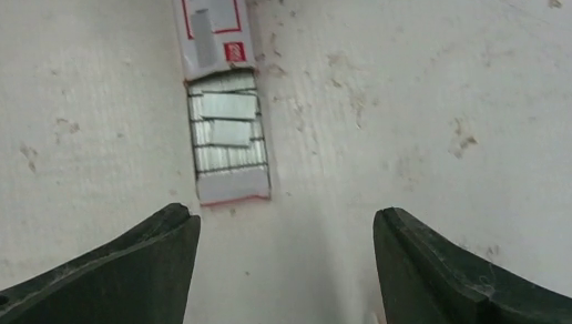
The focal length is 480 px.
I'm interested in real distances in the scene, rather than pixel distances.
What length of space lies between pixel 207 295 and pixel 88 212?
0.074 meters

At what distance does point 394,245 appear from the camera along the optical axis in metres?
0.121

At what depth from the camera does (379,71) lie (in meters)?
0.256

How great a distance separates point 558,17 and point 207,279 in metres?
0.238

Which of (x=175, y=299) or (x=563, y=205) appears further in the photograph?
(x=563, y=205)

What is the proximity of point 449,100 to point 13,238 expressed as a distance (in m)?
0.236

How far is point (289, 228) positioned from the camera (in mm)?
250

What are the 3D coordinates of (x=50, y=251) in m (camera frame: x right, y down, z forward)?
(-0.118, 0.045, 0.243)

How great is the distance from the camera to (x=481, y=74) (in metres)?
0.259

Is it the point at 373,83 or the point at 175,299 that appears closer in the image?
the point at 175,299

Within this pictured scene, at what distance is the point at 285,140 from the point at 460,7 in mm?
121

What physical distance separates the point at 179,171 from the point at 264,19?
91mm

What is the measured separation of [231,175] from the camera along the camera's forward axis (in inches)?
9.48

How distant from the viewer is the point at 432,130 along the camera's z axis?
257mm

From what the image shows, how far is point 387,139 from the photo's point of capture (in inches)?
10.04

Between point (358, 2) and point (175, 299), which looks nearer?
point (175, 299)

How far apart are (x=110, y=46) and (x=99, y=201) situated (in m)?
0.080

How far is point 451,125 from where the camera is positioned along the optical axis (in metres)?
0.257

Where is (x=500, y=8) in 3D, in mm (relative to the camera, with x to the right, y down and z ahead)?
(119, -85, 261)

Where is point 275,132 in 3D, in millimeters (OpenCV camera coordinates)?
(-5, -15, 252)

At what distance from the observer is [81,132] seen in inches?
9.68
